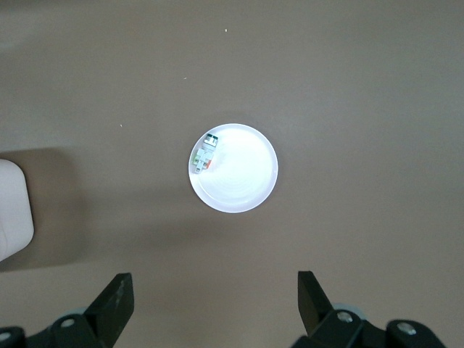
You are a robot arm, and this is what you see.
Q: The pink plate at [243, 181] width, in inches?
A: About 7.3 inches across.
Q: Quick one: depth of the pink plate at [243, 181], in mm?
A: About 597 millimeters from the camera.
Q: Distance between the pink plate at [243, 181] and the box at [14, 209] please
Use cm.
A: Just about 45.6 centimeters.
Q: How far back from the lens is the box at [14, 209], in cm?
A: It's roughly 54.3 centimeters from the lens.
